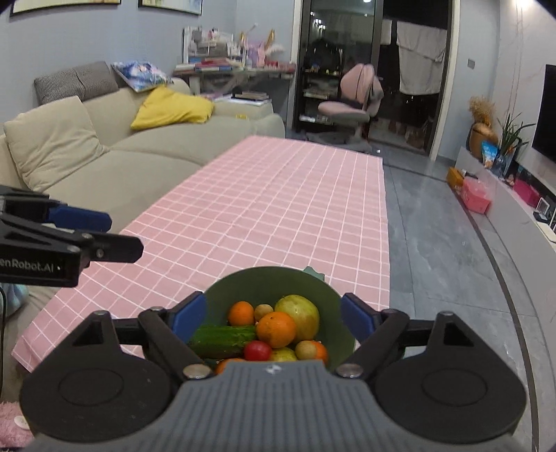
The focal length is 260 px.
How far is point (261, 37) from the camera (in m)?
2.287
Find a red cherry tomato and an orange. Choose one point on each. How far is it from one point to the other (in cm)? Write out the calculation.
Red cherry tomato: at (257, 350), depth ≈ 26.2 cm
Orange: at (277, 327), depth ≈ 27.8 cm
Gap in the image plane ≈ 3.0 cm
Depth gap = 27.8 − 26.2 = 1.6 cm
Straight-line distance = √(gap in the image plane² + depth gap²) = √(3.0² + 1.6²) = 3.4 cm
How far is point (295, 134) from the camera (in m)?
2.530
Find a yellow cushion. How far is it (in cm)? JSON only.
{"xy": [165, 107], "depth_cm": 125.7}
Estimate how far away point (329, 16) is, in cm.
208.8
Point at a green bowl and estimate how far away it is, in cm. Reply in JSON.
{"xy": [257, 286], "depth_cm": 36.2}
